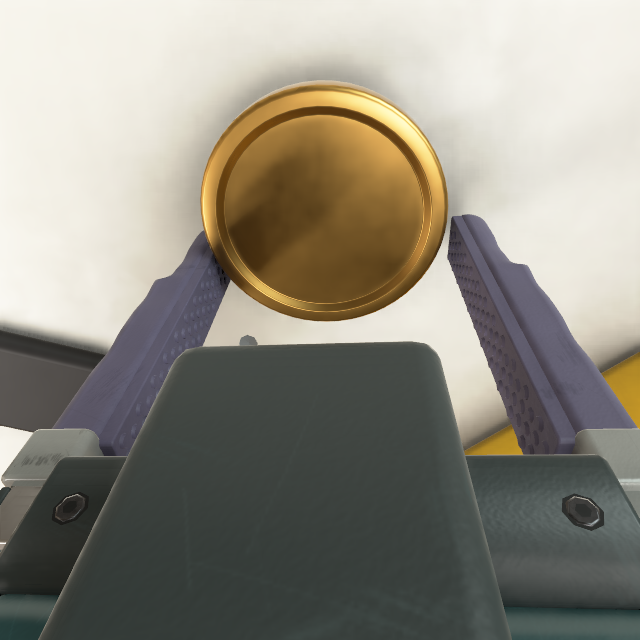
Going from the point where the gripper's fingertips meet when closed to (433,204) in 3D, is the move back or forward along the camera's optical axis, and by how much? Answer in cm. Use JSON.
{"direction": "back", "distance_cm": 3.8}

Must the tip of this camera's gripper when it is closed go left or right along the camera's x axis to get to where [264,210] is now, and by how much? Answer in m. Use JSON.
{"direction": "left", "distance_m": 0.024}

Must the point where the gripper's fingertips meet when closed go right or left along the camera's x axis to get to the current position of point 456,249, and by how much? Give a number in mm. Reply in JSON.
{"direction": "right", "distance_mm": 39}

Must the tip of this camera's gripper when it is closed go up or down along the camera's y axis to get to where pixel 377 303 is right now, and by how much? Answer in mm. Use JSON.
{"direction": "down", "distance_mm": 24}

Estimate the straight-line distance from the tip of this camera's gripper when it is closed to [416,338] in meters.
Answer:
0.072

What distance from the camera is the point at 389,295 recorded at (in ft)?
0.482

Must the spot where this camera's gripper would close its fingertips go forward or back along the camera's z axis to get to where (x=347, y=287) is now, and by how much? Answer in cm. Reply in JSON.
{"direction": "back", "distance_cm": 1.8}

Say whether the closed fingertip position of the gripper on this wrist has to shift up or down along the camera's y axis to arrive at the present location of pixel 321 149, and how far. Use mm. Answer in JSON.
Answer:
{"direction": "up", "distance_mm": 18}

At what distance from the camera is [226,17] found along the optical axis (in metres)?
0.142

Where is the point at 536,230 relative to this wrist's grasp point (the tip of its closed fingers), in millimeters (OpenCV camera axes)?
(80, -7, 12)

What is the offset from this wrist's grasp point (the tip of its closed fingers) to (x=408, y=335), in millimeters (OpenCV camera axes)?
(35, 37, 46)

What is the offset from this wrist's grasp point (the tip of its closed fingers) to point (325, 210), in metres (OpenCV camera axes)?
(-0.005, -0.004, -0.033)

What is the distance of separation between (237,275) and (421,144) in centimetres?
6.9

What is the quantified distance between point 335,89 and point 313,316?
7.1 cm

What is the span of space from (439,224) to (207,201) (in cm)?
6.9

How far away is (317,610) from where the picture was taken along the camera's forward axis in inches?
1.13

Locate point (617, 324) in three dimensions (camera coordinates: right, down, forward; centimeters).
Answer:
(13.6, 0.2, 20.2)

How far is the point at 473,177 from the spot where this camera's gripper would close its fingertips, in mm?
57

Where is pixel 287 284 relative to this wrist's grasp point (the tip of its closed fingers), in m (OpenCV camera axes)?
(-0.018, 0.017, -0.017)

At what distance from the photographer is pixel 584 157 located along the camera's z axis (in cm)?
16.1
